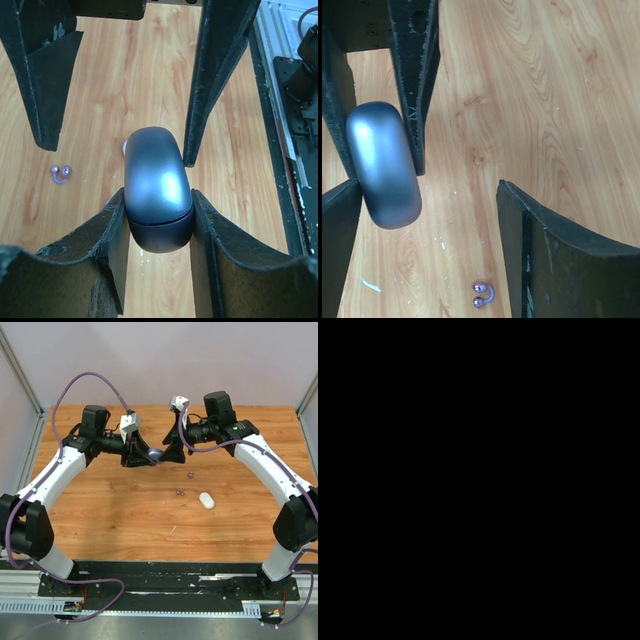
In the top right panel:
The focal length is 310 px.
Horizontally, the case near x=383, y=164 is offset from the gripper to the left.
